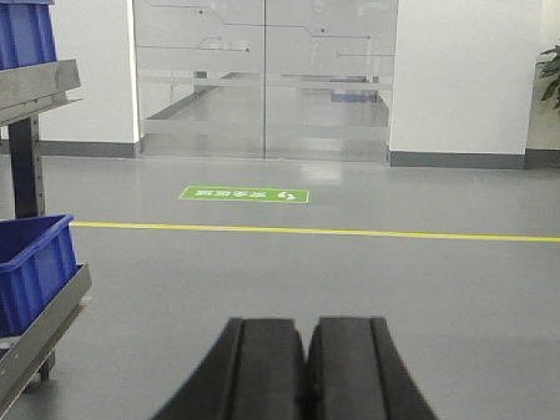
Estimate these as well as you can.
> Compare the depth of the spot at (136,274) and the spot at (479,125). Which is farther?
the spot at (479,125)
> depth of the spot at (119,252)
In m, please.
about 2.68 m
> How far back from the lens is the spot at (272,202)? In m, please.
about 3.39 m
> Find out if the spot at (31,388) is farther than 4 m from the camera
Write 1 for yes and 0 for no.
0
